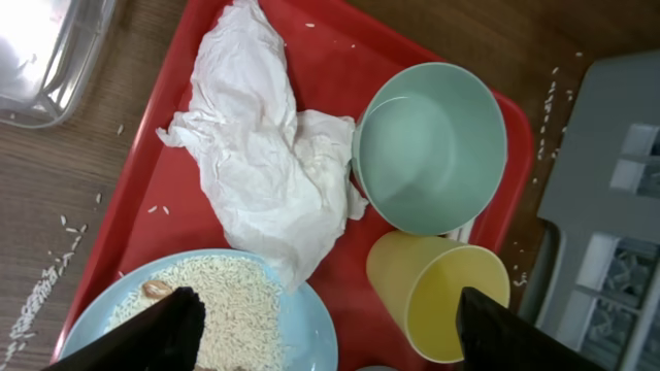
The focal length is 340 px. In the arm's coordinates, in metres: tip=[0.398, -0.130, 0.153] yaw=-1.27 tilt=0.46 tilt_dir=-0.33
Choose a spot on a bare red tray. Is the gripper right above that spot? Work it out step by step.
Bare red tray: pixel (340, 72)
Going straight down, the gripper lands at: (271, 217)
Gap right in the image ≈ 0.055 m
Gap up in the image ≈ 0.106 m
Image right, in the arm's axes = (cos(yaw), sin(yaw)) = (cos(-1.27), sin(-1.27)) = (0.296, -0.955)
Image up, in the arm's axes = (-sin(yaw), cos(yaw)) = (0.955, 0.296)
Move = gap right × image right + gap up × image up = 0.055 × (0.296, -0.955) + 0.106 × (0.955, 0.296) = (0.118, -0.021) m
New position = tip + move = (0.398, -0.130) + (0.118, -0.021) = (0.516, -0.151) m
Length of the move = √(0.118² + (-0.021)²) = 0.120 m
Lined up (within 0.02 m)? 0.120 ≥ 0.02, so no
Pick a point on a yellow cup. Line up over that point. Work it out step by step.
Yellow cup: pixel (423, 268)
Going straight down, the gripper lands at: (271, 217)
Gap right in the image ≈ 0.082 m
Gap up in the image ≈ -0.023 m
Image right, in the arm's axes = (cos(yaw), sin(yaw)) = (cos(-1.27), sin(-1.27)) = (0.296, -0.955)
Image up, in the arm's axes = (-sin(yaw), cos(yaw)) = (0.955, 0.296)
Move = gap right × image right + gap up × image up = 0.082 × (0.296, -0.955) + (-0.023) × (0.955, 0.296) = (0.002, -0.085) m
New position = tip + move = (0.398, -0.130) + (0.002, -0.085) = (0.400, -0.215) m
Length of the move = √(0.002² + (-0.085)²) = 0.085 m
Lined up before moving (within 0.02 m)? 0.085 ≥ 0.02, so no
